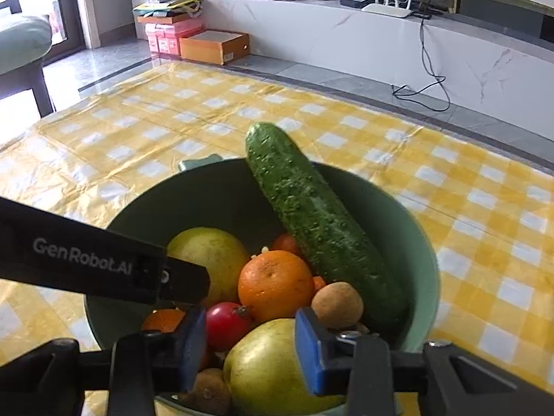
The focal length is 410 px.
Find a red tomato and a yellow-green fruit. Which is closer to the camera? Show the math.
Red tomato: at (229, 323), depth ≈ 22.1 cm
Yellow-green fruit: at (214, 249), depth ≈ 25.4 cm
Compare the depths: 22.1 < 25.4
Closer to the camera: red tomato
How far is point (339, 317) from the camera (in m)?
0.20
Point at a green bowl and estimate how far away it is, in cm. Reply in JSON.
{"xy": [220, 195], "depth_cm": 29.5}
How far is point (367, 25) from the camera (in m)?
1.53
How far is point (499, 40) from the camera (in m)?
1.27
